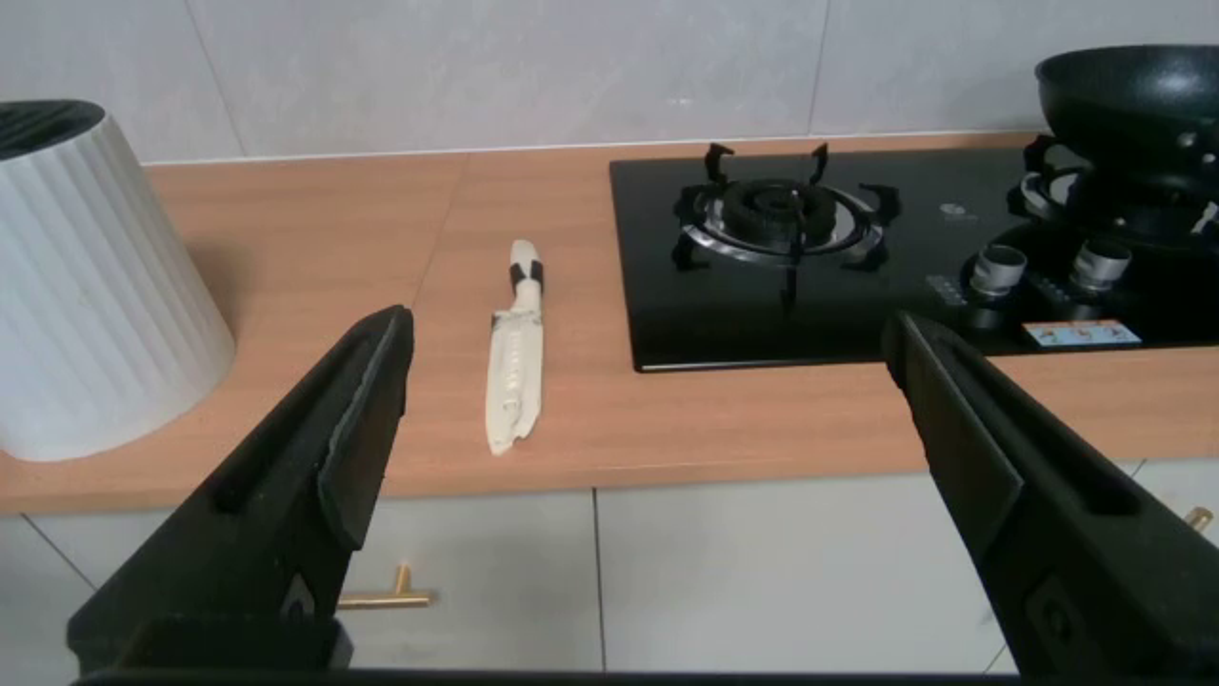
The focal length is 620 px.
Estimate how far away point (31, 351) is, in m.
0.364
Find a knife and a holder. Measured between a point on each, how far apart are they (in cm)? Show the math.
Knife: pixel (515, 343), depth ≈ 49.0 cm
Holder: pixel (96, 286), depth ≈ 37.4 cm
Difference across the image ≈ 24.1 cm
Depth difference = 49.0 - 37.4 = 11.6 cm
Total distance = √(difference across the image² + depth difference²) = √(24.1² + 11.6²) = 26.7 cm
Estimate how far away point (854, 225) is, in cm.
65.0
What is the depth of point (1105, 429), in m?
0.442
